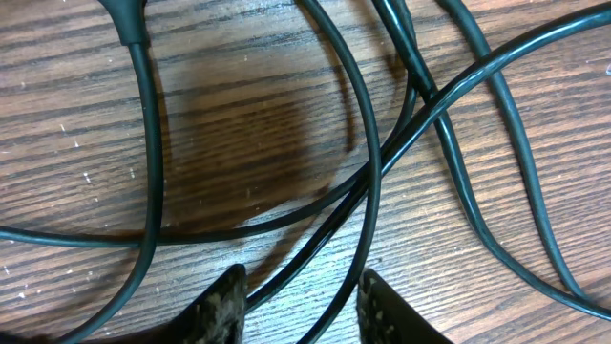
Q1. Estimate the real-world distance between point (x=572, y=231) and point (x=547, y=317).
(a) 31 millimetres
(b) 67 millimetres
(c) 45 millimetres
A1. c

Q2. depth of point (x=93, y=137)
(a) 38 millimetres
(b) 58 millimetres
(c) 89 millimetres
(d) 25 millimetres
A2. c

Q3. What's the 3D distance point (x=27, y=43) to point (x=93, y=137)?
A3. 27 millimetres.

